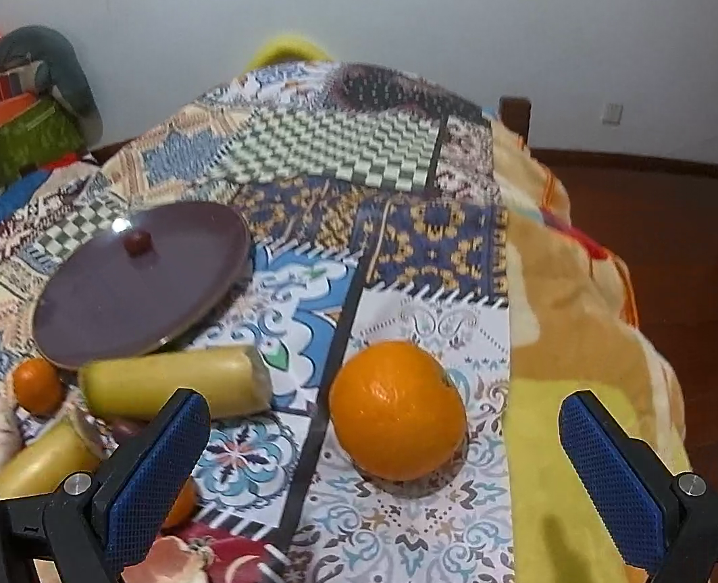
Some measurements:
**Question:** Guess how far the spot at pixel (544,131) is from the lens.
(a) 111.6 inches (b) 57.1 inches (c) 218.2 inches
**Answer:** b

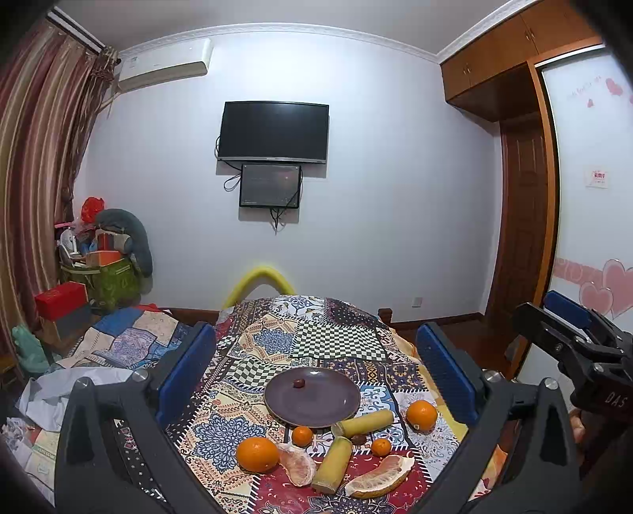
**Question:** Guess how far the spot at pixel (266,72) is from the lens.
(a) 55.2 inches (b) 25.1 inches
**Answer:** a

